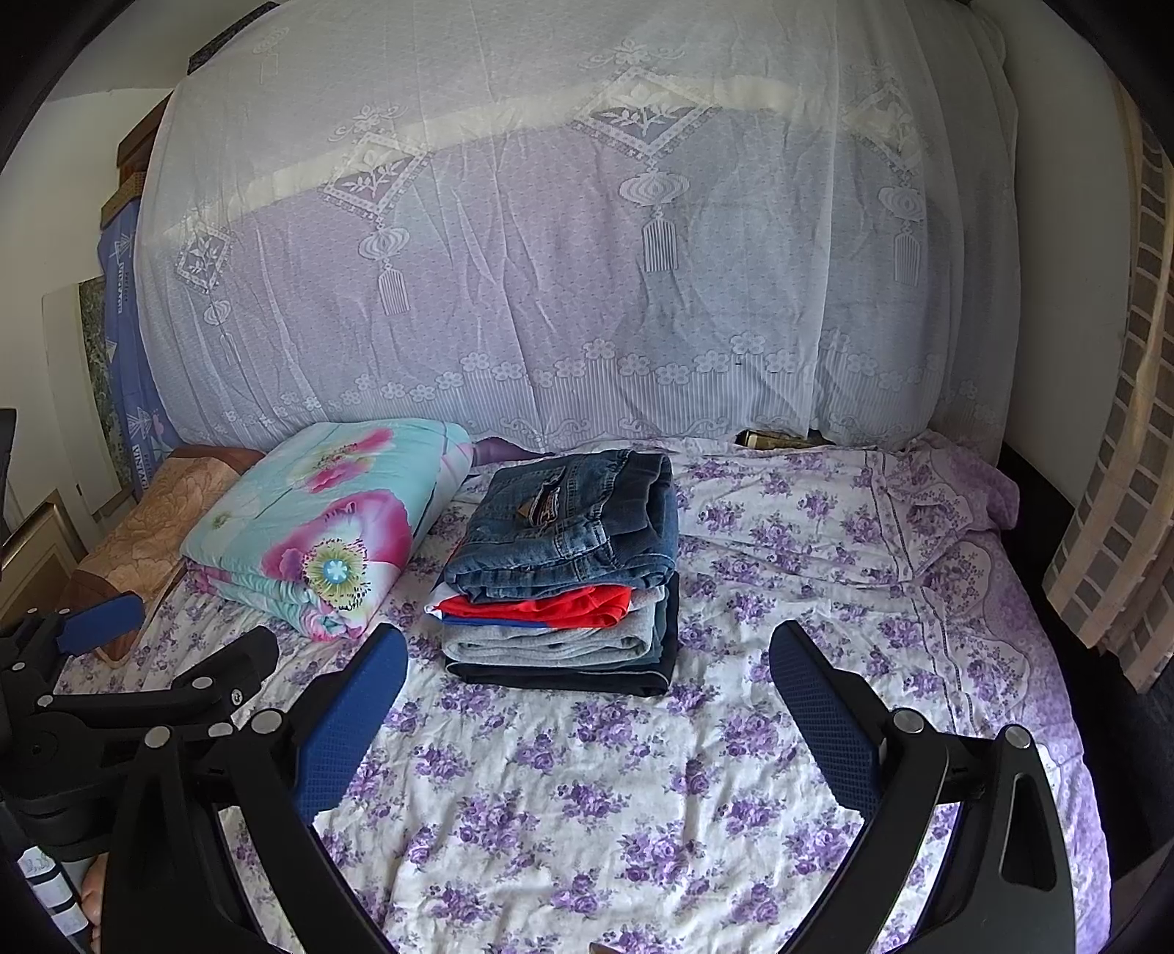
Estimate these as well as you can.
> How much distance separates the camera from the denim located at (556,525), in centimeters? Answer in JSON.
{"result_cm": 41.8}
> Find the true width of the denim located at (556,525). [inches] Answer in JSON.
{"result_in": 8.7}
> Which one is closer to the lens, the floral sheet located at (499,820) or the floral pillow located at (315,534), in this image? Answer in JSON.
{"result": "floral sheet"}
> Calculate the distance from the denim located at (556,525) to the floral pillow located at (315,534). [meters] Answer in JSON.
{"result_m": 0.363}
